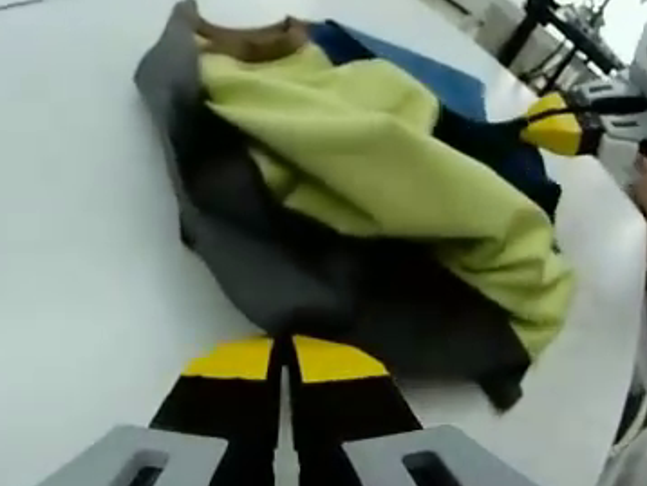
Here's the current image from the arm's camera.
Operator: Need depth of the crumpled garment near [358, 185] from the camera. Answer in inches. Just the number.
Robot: 6.5
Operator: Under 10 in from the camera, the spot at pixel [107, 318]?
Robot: yes
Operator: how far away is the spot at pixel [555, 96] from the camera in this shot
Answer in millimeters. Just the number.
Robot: 250
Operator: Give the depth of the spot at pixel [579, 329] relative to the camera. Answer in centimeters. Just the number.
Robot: 25.1
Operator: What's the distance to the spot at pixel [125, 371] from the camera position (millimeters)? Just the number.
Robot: 131
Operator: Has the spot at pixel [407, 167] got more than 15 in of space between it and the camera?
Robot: no
